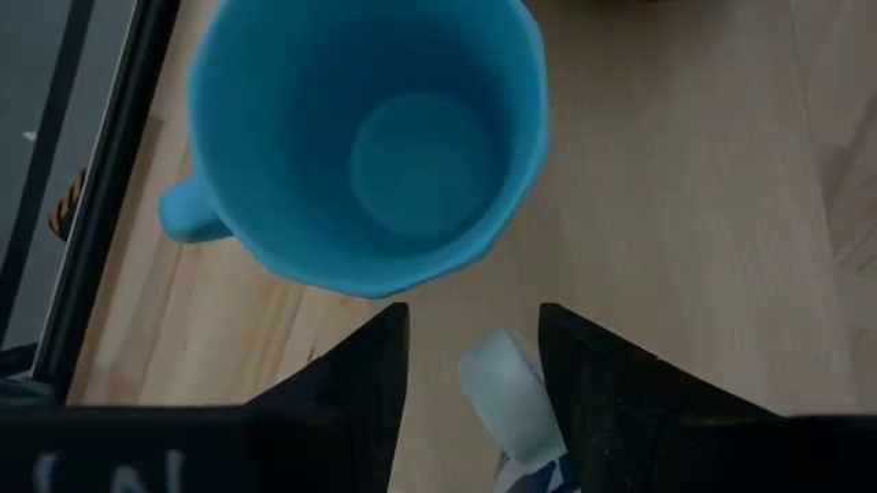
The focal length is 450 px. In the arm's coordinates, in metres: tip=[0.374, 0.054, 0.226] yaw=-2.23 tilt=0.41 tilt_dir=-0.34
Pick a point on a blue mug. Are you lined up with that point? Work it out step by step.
Blue mug: at (421, 170)
Going straight down, the gripper lands at: (491, 305)
Gap right in the picture ≈ -0.027 m
Gap up in the picture ≈ 0.055 m
Picture right, in the arm's axes = (cos(yaw), sin(yaw)) = (cos(-2.23), sin(-2.23)) = (-0.612, -0.790)
Picture up, in the arm's axes = (-sin(yaw), cos(yaw)) = (0.790, -0.612)
Move = gap right × picture right + gap up × picture up = -0.027 × (-0.612, -0.790) + 0.055 × (0.790, -0.612) = (0.060, -0.012) m
Goal = tip + move = (0.374, 0.054) + (0.060, -0.012) = (0.434, 0.042) m
Length of the move = √(0.060² + (-0.012)²) = 0.061 m
Lined up (within 0.02 m)? 0.061 ≥ 0.02, so no
